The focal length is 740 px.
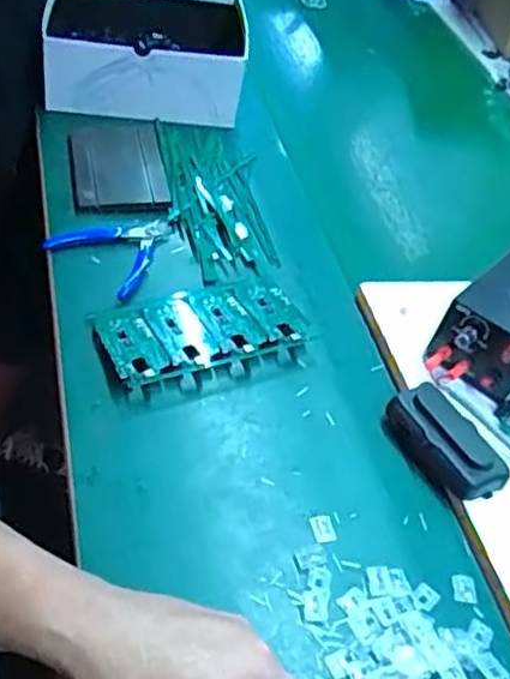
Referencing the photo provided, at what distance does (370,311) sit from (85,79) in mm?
448

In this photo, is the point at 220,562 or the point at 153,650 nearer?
the point at 153,650

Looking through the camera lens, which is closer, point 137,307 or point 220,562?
point 220,562

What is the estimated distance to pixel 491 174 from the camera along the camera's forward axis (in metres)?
1.261

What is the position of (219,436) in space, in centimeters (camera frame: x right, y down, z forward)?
(-3.1, 8.2, 61.3)

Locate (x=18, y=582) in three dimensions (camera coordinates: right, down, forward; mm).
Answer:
(-118, 122, 350)

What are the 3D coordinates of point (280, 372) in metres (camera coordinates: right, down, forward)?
(0.021, 0.032, 0.689)

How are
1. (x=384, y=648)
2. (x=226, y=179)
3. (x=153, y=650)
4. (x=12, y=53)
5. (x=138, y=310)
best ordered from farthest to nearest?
(x=12, y=53)
(x=226, y=179)
(x=138, y=310)
(x=384, y=648)
(x=153, y=650)

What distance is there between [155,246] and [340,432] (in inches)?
10.98

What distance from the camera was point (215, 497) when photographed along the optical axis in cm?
56.5

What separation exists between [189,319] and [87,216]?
184 millimetres

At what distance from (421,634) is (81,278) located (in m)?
0.441

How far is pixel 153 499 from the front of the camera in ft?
1.828

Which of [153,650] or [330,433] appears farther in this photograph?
[330,433]

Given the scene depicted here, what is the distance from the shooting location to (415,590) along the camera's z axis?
53.8cm

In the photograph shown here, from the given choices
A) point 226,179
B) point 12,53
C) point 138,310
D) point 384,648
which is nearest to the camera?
point 384,648

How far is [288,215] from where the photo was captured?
2.815 feet

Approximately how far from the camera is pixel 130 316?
0.685 metres

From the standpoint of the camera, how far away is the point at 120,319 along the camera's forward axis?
2.213ft

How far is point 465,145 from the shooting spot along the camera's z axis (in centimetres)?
128.3

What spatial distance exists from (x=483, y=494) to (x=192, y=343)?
270 millimetres

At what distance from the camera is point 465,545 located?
57.8 cm

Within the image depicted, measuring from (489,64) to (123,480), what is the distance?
3.252 feet
